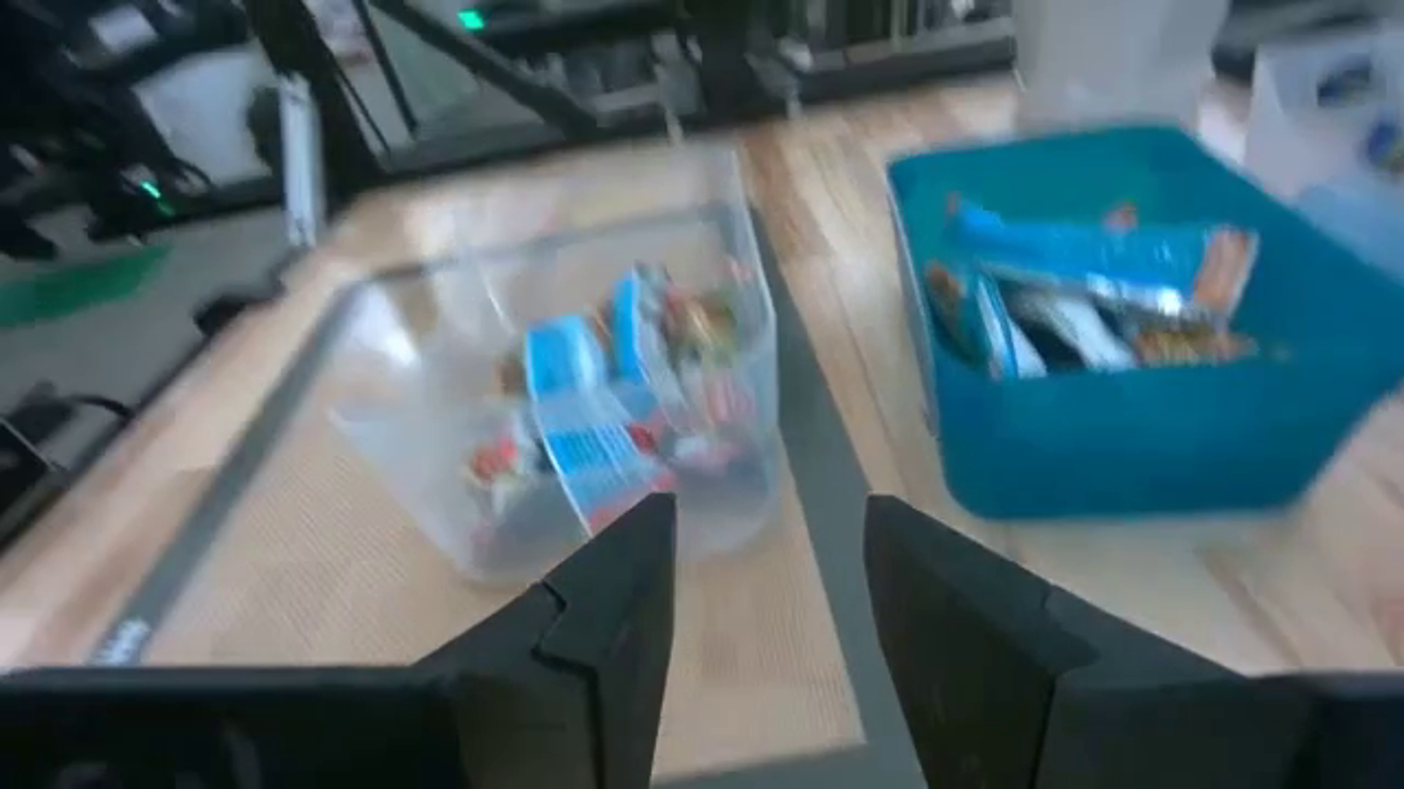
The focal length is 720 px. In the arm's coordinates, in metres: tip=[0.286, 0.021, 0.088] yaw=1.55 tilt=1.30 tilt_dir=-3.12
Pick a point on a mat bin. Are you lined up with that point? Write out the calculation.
Mat bin: at (637, 417)
Where the gripper would land if lowered vertically: below the picture
Offset right in the picture: about -0.036 m
Offset up in the picture: about 0.081 m
Picture right, in the arm's axes = (cos(yaw), sin(yaw)) = (cos(1.55), sin(1.55)) = (0.021, 1.000)
Picture up, in the arm's axes = (-sin(yaw), cos(yaw)) = (-1.000, 0.021)
Move = offset right * picture right + offset up * picture up = -0.036 * (0.021, 1.000) + 0.081 * (-1.000, 0.021) = (-0.082, -0.034) m
Target = tip + move = (0.286, 0.021) + (-0.082, -0.034) = (0.204, -0.013) m
Distance to move = sqrt((-0.082)^2 + (-0.034)^2) = 0.089 m
Lined up (within 0.02 m)? 0.089 >= 0.02, so no
